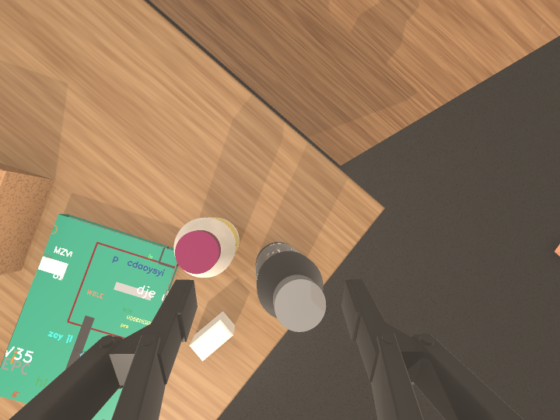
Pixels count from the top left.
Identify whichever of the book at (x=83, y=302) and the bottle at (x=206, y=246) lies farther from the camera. The book.
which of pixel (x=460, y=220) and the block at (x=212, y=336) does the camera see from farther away Pixel (x=460, y=220).
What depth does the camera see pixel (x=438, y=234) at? 41 in.
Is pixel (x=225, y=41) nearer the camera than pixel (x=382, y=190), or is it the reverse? Pixel (x=225, y=41).
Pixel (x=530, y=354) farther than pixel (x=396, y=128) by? 18 in.
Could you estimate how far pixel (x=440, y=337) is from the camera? 40 in.
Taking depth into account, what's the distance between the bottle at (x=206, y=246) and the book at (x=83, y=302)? 7 in.
